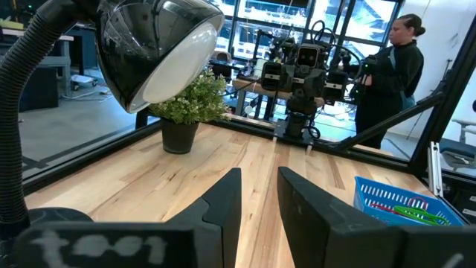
- I'd like to know the vertical offset, gripper frame, from my fingers' line to the blue bin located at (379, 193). A rough figure will do.
- Down 21 centimetres
- Ignoring left-right and up-down, how far ahead of the fingers along the approach axis is the blue bin? A rough figure will do.
- 30 centimetres
- Tell me whether the blue bin is left or right of the end effector.
- Right
